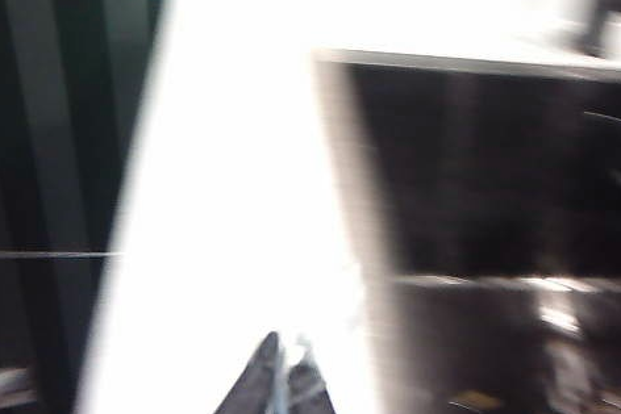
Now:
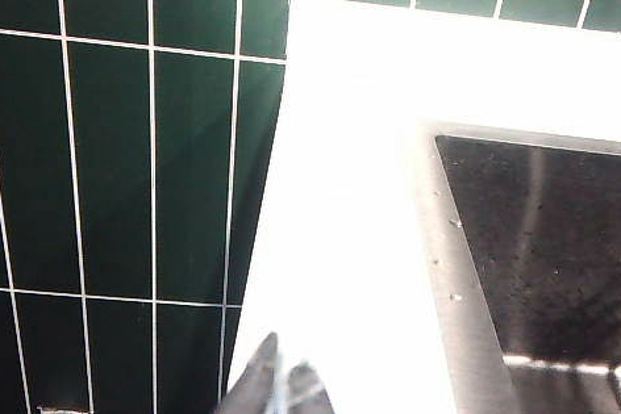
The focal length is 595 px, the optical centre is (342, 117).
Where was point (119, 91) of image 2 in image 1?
out of view
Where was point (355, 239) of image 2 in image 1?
[238, 170]
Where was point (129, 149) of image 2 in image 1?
[6, 97]
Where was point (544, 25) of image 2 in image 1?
out of view
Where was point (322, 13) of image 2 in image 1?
out of view
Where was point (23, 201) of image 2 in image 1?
out of view
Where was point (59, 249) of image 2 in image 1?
out of view
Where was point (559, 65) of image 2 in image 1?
out of view
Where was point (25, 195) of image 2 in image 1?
out of view
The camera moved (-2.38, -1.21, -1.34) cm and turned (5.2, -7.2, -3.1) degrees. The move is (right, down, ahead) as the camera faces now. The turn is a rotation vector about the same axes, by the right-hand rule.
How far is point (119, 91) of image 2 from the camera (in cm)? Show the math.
In image 1: out of view, so can't triangulate
Depth by eye ≈ 56.7 cm
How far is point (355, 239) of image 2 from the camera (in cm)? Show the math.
In image 1: (238, 170)
Lens distortion: small
Corrected for the turn = (238, 170) rotated by (-5.2, 7.2, 3.1) degrees = (309, 220)
Parallax in x = 309 - 355 = -46 px
Pixels from centre = 309 - 342 = -33 px
Depth = (focal length × move right - pixels from centre × move ahead) / parallax = (595 × (-2.38) - (-33) × (-1.34)) / (-46) = (-1416.1 - 44.22) / (-46) = -1460.32 / (-46) = 31.7 cm
